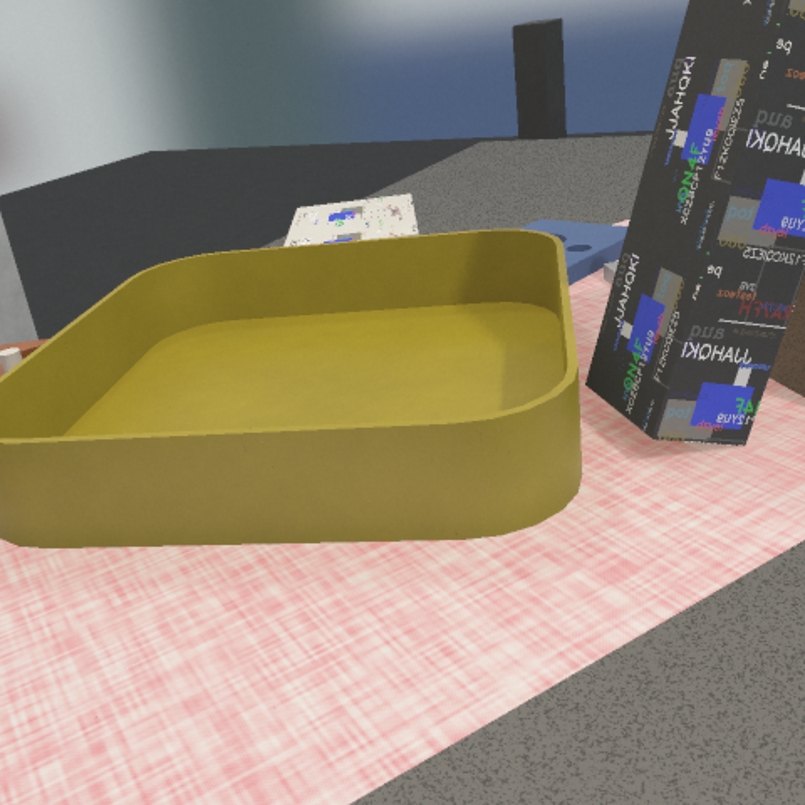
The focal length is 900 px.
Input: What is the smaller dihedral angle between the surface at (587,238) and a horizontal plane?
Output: about 3°
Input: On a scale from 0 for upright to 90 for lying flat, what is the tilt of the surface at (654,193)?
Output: about 18°
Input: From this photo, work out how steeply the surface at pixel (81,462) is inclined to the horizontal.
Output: about 90°
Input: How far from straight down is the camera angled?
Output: about 66°
